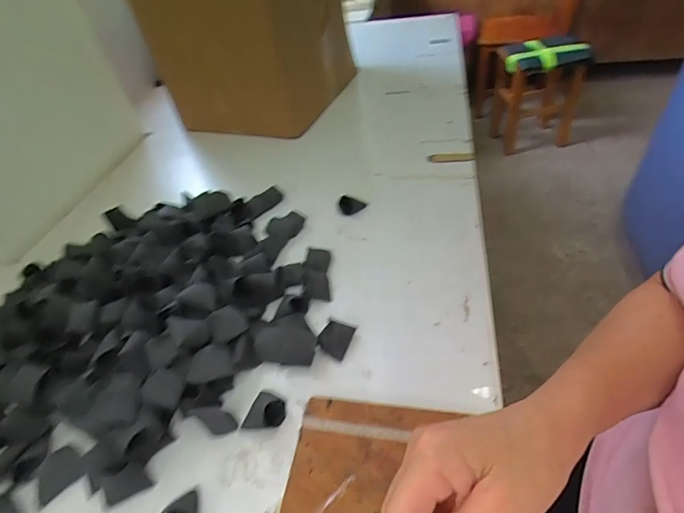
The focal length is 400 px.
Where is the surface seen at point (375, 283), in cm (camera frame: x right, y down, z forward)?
(4.4, 3.5, 50.7)

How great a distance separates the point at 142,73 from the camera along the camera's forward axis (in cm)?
101.5

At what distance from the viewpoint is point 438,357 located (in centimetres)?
42.4

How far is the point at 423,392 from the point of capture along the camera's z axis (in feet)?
1.312

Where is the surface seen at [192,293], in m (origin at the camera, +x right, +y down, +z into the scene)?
(-0.166, 0.041, 0.452)

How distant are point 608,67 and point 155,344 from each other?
2.417 metres

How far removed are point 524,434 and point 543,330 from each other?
3.885ft

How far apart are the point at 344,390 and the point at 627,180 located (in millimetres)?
1774

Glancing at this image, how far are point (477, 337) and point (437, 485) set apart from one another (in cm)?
25.5

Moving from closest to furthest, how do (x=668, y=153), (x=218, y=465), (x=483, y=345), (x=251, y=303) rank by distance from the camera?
(x=218, y=465) → (x=483, y=345) → (x=251, y=303) → (x=668, y=153)

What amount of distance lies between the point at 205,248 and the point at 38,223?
35.9 centimetres

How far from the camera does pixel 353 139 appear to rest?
871 mm

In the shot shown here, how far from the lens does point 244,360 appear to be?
0.430 metres

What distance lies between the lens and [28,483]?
1.261ft

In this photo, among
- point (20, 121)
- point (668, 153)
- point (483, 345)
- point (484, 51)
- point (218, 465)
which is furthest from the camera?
point (484, 51)

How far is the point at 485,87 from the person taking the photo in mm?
2058

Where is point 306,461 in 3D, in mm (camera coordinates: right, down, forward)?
(-31, 180, 352)

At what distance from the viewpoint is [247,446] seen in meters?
0.381

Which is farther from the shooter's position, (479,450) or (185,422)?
(185,422)

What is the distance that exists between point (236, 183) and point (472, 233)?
1.693ft

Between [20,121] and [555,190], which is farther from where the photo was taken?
[555,190]

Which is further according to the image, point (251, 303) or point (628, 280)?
point (628, 280)

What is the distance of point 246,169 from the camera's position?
0.833 m
